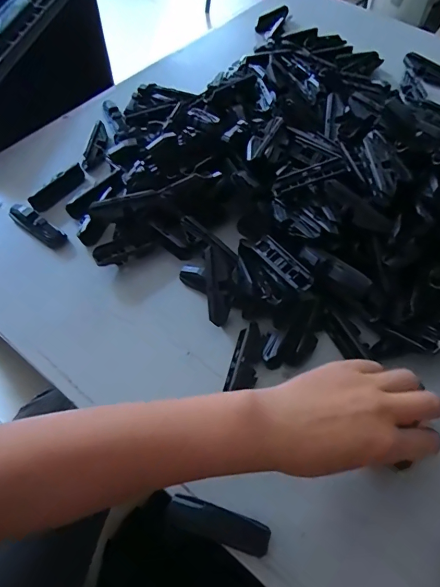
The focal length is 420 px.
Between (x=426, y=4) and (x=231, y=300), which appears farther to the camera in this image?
(x=426, y=4)

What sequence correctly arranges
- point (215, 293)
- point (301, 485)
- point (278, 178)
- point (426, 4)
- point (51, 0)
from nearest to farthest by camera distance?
point (301, 485) → point (215, 293) → point (278, 178) → point (51, 0) → point (426, 4)

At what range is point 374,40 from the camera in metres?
0.66

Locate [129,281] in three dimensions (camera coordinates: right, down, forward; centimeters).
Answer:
(-9.3, -1.2, 42.5)

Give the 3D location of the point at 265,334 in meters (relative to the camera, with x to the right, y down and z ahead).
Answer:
(0.041, 0.037, 0.380)

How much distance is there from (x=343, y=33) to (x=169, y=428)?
2.255 feet

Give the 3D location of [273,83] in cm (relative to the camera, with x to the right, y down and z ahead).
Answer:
(6.3, -24.8, 49.0)

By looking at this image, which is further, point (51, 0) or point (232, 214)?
point (51, 0)

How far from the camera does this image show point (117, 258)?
40.8 centimetres

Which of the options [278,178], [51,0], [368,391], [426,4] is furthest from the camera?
[426,4]

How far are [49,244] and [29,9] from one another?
0.38 metres

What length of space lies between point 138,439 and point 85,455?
31 mm

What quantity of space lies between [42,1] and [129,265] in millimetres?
454

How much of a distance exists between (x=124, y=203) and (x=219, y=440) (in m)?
0.26

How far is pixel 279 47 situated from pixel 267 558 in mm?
653

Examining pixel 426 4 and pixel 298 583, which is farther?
pixel 426 4

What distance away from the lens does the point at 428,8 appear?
1.70m

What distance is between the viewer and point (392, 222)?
0.38 metres

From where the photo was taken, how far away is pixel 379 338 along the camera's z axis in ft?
1.25

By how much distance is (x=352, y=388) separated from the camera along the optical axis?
278 mm

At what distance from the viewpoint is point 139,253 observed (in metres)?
0.42

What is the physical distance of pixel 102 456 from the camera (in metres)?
0.24

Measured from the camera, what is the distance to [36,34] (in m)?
0.57
